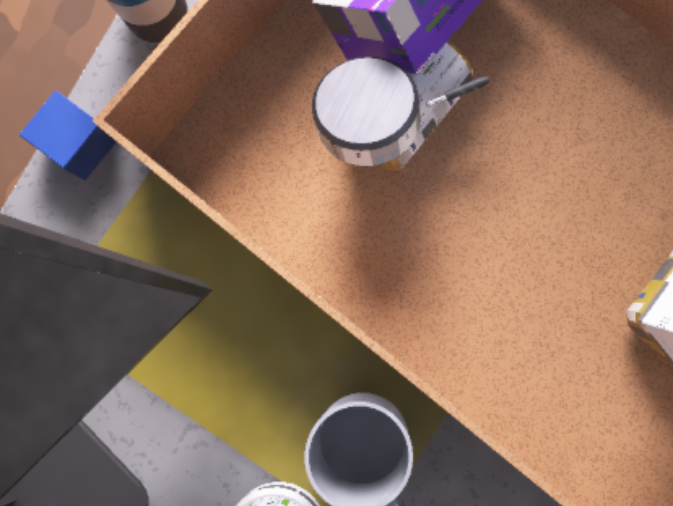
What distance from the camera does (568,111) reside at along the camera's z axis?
70.3 cm

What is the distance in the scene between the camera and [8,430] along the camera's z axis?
18.48 inches

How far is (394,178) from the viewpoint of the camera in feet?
2.317

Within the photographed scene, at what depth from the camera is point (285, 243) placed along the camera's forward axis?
27.78 inches

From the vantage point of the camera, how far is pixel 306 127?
2.352 ft

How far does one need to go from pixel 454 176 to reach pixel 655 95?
0.204 m

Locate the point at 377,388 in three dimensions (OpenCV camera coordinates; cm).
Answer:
(3.7, 12.1, 68.8)

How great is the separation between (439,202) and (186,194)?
234 millimetres

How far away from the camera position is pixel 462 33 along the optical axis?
71.8 centimetres

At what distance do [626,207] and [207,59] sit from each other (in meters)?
0.400

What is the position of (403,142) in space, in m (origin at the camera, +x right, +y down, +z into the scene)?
(0.053, -0.087, 0.599)

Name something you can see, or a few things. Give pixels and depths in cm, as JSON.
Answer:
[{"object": "can", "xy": [366, 111], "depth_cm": 59.6}]

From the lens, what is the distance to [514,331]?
2.241ft

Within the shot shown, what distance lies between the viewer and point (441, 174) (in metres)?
0.704
